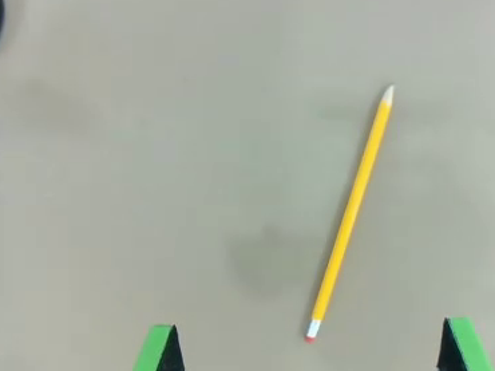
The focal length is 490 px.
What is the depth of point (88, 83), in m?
0.293
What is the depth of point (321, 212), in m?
0.321
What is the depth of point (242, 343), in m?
0.326
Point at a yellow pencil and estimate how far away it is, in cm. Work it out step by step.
Position in the image: (359, 189)
Edges: (310, 340), (391, 86)
Span in the image = √((391 - 310)² + (340 - 86)²) = 267 px
Physical span ≈ 18.0 cm
Distance = focal length × physical span / span in the image = 490 × 18.0 / 267 = 33.0 cm
